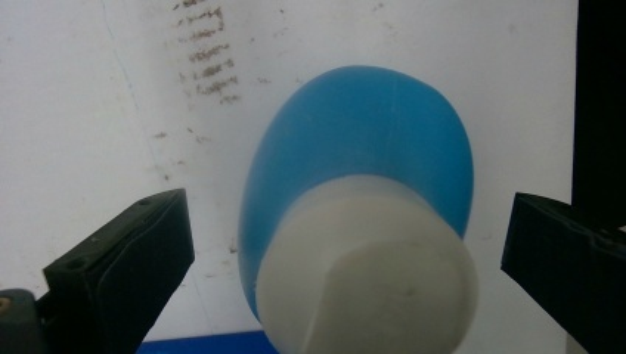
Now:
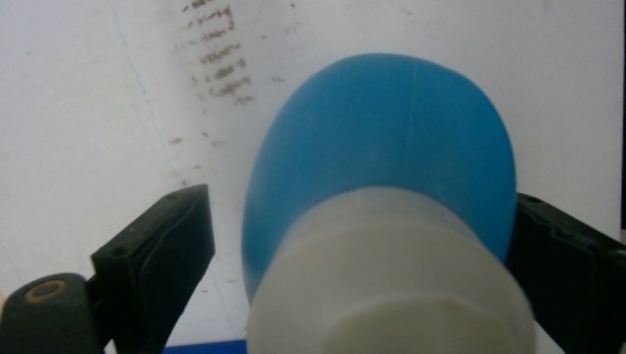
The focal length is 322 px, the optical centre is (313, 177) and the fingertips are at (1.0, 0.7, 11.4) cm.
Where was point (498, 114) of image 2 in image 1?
[460, 121]
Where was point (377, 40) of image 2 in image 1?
[360, 50]
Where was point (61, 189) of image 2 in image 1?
[36, 179]
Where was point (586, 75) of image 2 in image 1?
[543, 94]
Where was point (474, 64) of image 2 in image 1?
[447, 78]
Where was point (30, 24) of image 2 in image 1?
[12, 10]
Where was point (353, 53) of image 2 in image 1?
[339, 62]
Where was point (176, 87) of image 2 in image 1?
[163, 83]
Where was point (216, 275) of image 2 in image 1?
[194, 270]
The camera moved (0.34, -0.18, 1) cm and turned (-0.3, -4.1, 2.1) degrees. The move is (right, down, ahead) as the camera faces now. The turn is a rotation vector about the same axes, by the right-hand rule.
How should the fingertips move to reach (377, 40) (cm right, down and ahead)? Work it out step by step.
In image 1: (360, 50)
Lens distortion: small
Corrected for the turn = (360, 50) rotated by (0.3, 4.1, -2.1) degrees = (379, 44)
Parallax in y = 44 - 40 = 4 px, too small to triangulate
Depth by eye ≈ 19.8 cm
Right of the camera = (x - centre x) * depth / focal length = (377 - 313) * 19.8 / 322 = 3.9 cm
Down from the camera = (y - centre y) * depth / focal length = (40 - 177) * 19.8 / 322 = -8.4 cm
Offset = (right, down, depth) - fingertips = (3.9, -8.4, 19.8) - (1.0, 0.7, 11.4) = (2.9, -9.1, 8.4) cm
Between the fingers? no
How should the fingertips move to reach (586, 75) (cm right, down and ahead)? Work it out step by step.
In image 1: (543, 94)
Lens distortion: small
Corrected for the turn = (543, 94) rotated by (0.3, 4.1, -2.1) degrees = (577, 78)
Parallax in x = 577 - 586 = -9 px, too small to triangulate
Depth by eye ≈ 19.1 cm
Right of the camera ≈ 16.4 cm
Down from the camera ≈ -6.1 cm
Offset = (right, down, depth) - fingertips = (16.4, -6.1, 19.1) - (1.0, 0.7, 11.4) = (15.4, -6.8, 7.7) cm
Between the fingers? no
